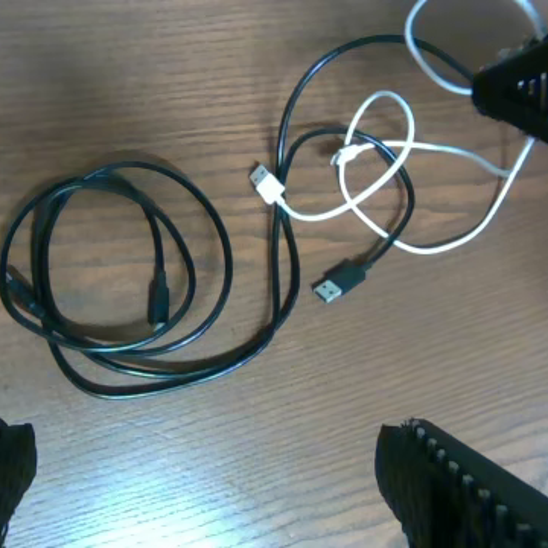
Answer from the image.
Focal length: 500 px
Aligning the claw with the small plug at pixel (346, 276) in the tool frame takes 3.5 inches right and 2.7 inches down.
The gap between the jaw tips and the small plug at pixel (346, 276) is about 9.6 inches.
